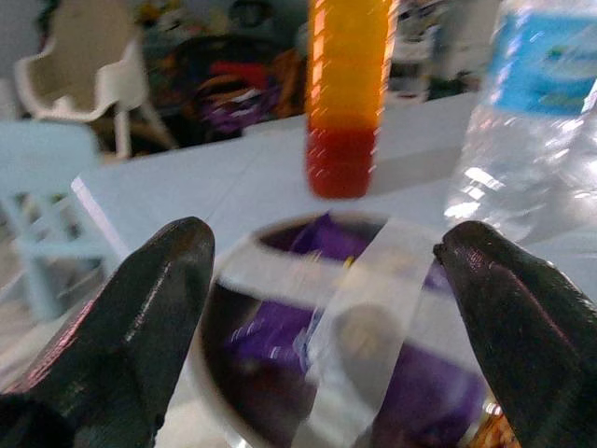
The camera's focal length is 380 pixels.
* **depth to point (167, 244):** 7.9 cm.
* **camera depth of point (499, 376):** 8.0 cm.
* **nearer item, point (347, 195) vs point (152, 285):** Point (152, 285).
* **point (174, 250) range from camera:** 7.8 cm.
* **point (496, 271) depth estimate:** 7.5 cm.
